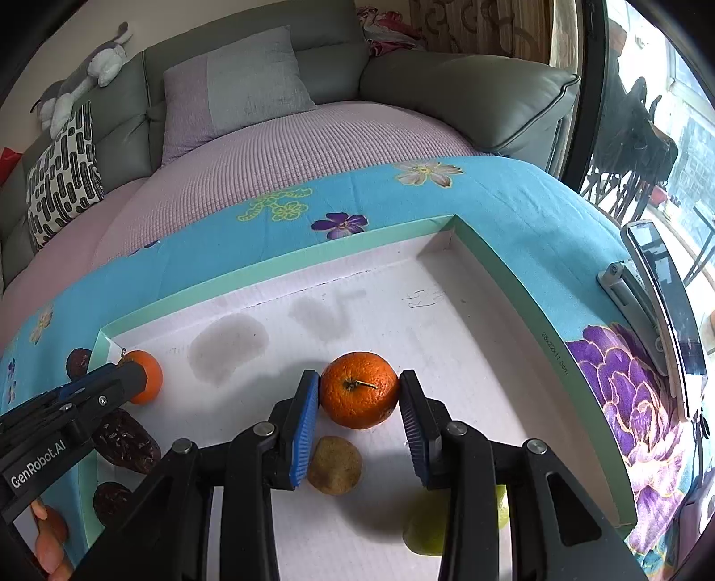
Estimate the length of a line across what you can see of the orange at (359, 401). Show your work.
Actual size ~ 3.4 cm
Endpoints: (359, 351), (359, 429)
Size in the image = 429 - 351 = 78 px
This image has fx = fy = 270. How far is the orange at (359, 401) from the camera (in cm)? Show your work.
Depth = focal length * actual size / size in the image = 270 * 3.4 / 78 = 11.8 cm
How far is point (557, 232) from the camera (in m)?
0.20
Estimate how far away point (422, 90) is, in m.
0.44
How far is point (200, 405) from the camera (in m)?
0.14
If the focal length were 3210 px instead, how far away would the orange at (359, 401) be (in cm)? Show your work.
Depth = focal length * actual size / size in the image = 3210 * 3.4 / 78 = 139.9 cm
